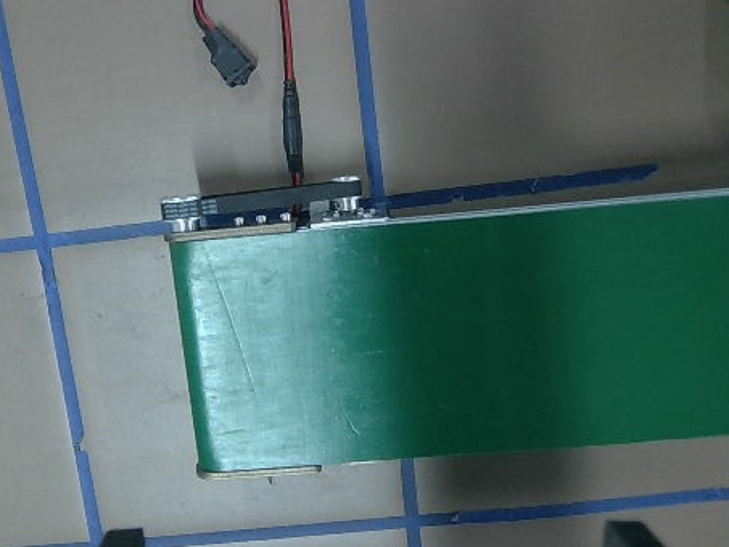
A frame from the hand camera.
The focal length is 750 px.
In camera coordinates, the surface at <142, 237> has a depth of 51.5 cm.
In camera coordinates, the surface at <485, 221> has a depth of 44.4 cm.
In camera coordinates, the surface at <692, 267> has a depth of 45.2 cm.
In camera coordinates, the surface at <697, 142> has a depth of 50.9 cm.
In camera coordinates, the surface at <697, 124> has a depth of 50.7 cm.
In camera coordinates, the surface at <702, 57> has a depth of 49.9 cm.
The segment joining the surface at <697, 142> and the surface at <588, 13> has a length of 11.2 cm.
